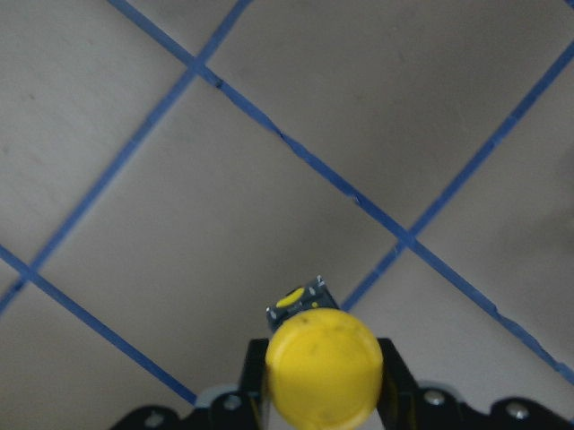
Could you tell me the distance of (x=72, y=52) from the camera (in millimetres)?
350

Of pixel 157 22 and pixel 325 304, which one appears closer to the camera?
pixel 325 304

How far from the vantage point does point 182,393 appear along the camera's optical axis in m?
0.387

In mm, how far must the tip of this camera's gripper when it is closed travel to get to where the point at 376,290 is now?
222

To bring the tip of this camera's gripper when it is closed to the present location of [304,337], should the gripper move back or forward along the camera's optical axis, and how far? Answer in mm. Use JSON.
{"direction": "back", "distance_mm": 22}

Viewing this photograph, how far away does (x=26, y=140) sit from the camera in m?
0.360

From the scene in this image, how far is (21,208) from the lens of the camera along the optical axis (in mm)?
368

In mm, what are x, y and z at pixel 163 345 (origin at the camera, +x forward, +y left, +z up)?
(382, 114, -119)

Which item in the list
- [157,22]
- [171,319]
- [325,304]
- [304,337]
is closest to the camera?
[304,337]

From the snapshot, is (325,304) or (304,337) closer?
(304,337)

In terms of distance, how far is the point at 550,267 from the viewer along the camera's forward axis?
14.41 inches

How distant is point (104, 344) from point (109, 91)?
22.7 cm

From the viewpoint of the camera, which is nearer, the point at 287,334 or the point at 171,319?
the point at 287,334

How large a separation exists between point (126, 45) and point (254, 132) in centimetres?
12.9

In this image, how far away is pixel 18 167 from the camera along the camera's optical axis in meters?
0.363

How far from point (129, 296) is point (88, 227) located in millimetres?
72

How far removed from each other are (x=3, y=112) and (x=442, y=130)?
377 millimetres

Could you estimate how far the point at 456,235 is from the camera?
364mm

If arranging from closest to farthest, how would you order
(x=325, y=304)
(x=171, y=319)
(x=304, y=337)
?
1. (x=304, y=337)
2. (x=325, y=304)
3. (x=171, y=319)

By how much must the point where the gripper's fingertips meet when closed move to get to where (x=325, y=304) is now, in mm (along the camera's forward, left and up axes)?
(17, -4, 20)

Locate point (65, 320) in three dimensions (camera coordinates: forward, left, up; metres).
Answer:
(0.380, 0.204, -0.095)

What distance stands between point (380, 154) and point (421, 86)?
0.065 metres

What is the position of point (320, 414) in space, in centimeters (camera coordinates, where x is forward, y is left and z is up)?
(13.7, -1.1, -6.5)

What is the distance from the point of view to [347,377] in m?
0.136

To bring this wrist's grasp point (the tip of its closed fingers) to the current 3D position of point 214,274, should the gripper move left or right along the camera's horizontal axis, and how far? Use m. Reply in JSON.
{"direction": "left", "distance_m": 0.078}

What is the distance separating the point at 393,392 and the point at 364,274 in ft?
0.798

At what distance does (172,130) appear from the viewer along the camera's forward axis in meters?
0.357
